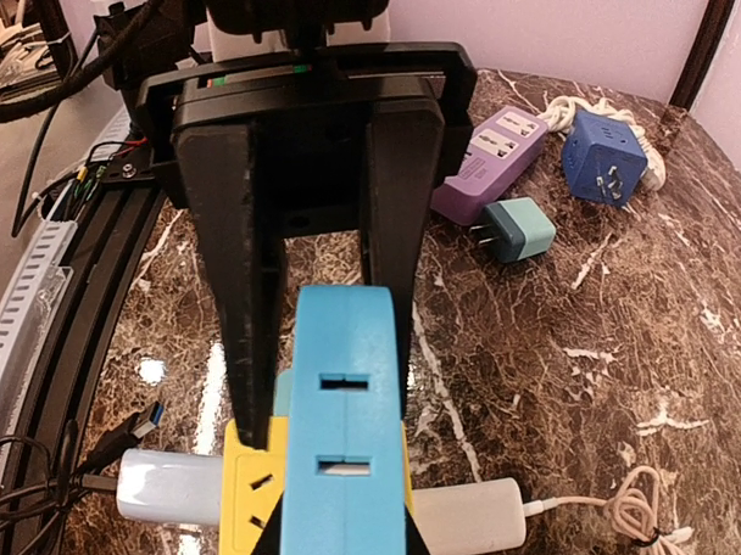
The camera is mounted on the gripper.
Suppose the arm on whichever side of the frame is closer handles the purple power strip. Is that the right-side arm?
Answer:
Yes
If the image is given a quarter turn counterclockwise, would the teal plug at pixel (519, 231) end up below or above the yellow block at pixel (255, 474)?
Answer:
Above
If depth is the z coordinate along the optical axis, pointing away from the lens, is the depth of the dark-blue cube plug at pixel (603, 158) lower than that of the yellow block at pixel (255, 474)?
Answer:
No
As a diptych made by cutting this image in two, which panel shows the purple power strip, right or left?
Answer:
Right
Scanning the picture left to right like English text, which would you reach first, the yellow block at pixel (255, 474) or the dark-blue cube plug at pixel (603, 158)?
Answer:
The yellow block
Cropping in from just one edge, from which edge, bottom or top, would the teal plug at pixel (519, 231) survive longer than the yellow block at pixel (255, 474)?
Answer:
Bottom
